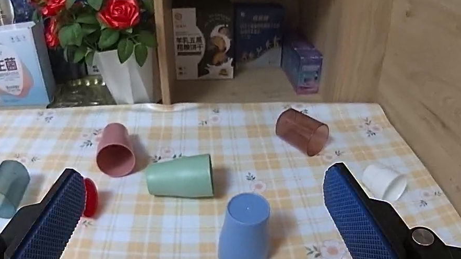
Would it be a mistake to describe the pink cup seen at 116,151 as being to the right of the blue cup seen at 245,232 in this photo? Yes.
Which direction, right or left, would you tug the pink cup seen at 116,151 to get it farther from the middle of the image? Left.
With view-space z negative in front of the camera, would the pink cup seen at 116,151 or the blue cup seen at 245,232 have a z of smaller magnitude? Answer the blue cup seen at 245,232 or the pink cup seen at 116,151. The blue cup.
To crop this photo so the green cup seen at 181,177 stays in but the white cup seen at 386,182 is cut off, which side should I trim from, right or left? Right.
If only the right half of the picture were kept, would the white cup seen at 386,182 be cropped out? No.
